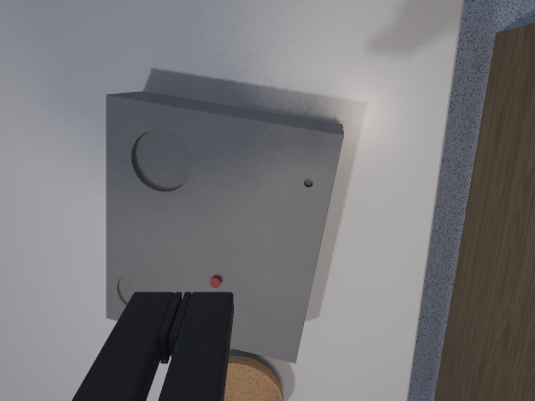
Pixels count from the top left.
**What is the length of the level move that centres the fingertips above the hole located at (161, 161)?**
3.8in

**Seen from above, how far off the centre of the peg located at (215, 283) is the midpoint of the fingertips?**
4.7in

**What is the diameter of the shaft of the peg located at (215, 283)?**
0.4in

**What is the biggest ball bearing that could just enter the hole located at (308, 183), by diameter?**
0.3in

